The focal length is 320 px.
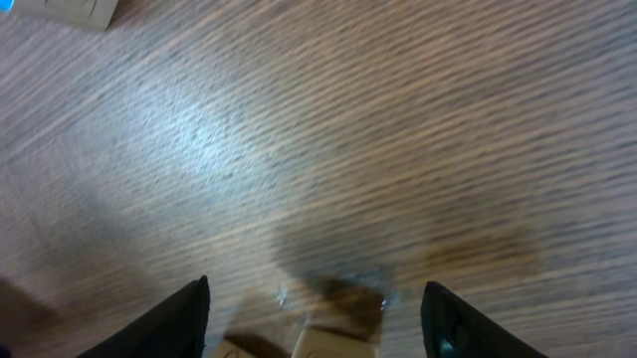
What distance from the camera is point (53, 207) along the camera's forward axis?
143 millimetres

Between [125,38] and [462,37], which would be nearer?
[462,37]

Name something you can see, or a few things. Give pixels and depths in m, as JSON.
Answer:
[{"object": "cream cube", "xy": [338, 342], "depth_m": 0.118}]

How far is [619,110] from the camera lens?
8.6 centimetres

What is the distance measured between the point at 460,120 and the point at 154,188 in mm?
113

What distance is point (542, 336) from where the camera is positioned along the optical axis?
0.104 m

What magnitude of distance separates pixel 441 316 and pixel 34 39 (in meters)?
0.173

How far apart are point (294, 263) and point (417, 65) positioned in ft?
0.259

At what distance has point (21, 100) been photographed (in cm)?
13.4

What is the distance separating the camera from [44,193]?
14.2cm

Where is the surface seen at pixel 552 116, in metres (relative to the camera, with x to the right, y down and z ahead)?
(0.066, -0.017, 0.089)

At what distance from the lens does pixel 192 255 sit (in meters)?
0.130

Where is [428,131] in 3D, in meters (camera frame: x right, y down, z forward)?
(0.034, -0.014, 0.098)

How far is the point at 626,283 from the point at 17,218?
238mm

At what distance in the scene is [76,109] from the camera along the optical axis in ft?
0.419

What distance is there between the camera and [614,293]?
0.315 ft

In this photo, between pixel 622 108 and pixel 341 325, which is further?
pixel 341 325

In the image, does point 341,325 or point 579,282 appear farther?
point 341,325
